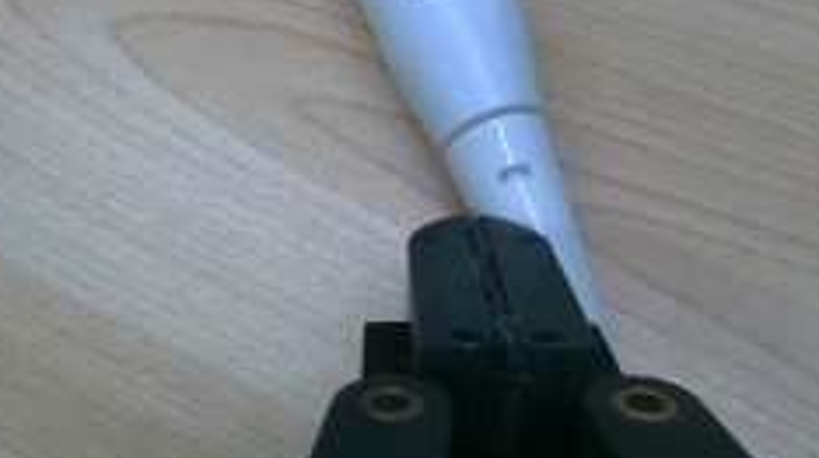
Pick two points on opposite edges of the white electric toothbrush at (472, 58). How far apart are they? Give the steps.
Physical size ≈ 2.2 cm
Opposite edges: (400, 86), (528, 38)
Apparent size = √((528 − 400)² + (86 − 38)²) = 137 px
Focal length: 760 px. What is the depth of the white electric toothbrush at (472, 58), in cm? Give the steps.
Depth = focal length × physical size ÷ apparent size = 760 × 2.2 ÷ 137 = 12.2 cm
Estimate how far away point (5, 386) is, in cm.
12.0
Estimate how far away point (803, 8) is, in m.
0.132
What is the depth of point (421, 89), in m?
0.122
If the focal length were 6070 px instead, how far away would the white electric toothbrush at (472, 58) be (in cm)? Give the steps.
Depth = focal length × physical size ÷ apparent size = 6070 × 2.2 ÷ 137 = 97.5 cm
